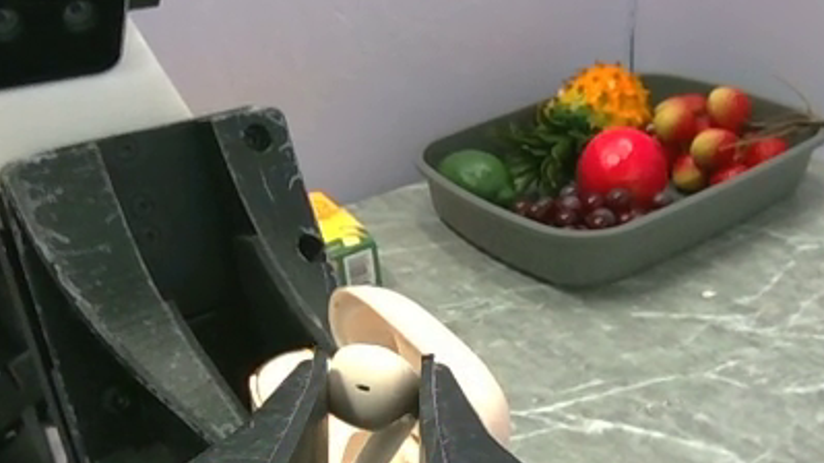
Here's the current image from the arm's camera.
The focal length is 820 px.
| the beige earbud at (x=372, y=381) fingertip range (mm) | 8 |
